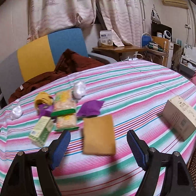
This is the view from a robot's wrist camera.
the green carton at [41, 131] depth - 16.2 cm
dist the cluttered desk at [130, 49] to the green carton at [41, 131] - 106.3 cm
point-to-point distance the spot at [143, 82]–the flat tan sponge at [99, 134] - 27.5 cm
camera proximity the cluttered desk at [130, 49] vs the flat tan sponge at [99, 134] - the flat tan sponge
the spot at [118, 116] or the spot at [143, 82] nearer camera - the spot at [118, 116]
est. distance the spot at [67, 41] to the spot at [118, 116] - 94.5 cm
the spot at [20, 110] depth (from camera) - 24.7 cm
